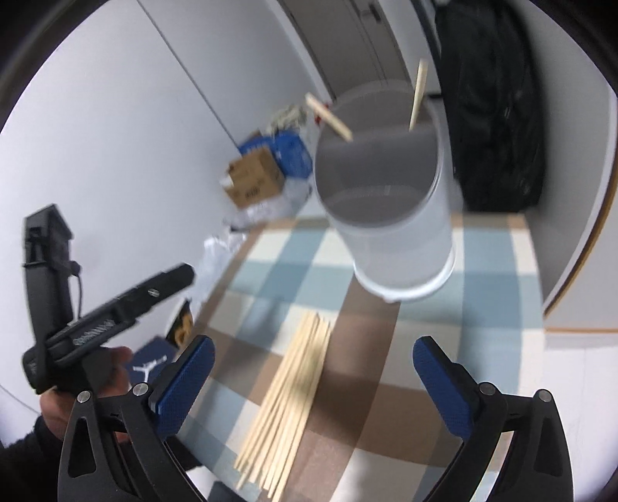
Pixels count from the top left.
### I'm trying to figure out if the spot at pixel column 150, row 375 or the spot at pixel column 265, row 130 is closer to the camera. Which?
the spot at pixel column 150, row 375

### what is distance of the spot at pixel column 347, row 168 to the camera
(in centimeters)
approx. 19.8 cm

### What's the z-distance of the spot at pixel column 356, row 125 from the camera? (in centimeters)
approx. 18.7 cm

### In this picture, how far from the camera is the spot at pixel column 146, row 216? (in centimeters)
approx. 81.8 cm

